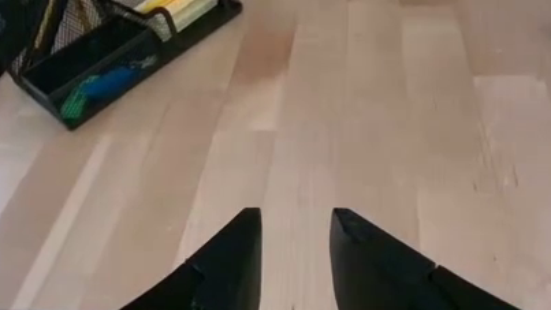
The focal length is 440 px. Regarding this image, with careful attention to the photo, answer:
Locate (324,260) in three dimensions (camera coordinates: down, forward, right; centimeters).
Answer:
(5.9, 25.2, 2.7)

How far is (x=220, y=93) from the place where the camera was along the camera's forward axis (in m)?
0.36

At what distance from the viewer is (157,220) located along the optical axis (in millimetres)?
285

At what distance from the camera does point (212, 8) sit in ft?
1.41

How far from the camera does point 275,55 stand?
1.264 feet

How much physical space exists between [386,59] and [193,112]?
0.16 m

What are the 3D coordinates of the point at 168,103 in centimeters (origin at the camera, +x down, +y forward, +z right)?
(-4.3, 36.3, -8.8)

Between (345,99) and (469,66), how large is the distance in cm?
9.9

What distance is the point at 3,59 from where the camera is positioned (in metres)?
0.35

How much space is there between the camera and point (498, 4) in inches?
15.34

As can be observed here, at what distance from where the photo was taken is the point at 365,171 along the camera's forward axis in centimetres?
28.9

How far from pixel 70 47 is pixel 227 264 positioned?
378mm

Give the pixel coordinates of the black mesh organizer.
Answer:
[111,32]

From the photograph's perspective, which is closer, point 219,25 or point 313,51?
point 313,51

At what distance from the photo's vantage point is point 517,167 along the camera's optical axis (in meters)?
0.28

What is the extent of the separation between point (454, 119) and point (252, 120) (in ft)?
0.47

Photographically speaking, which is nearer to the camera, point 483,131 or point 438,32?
point 483,131
